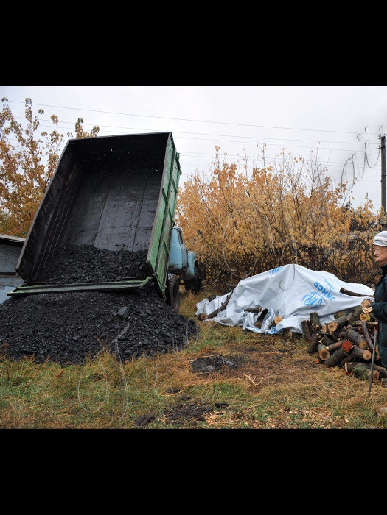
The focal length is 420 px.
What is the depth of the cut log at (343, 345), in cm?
562.7
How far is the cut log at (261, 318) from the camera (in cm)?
771.5
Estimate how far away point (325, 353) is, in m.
5.668
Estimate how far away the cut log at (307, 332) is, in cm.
682.0
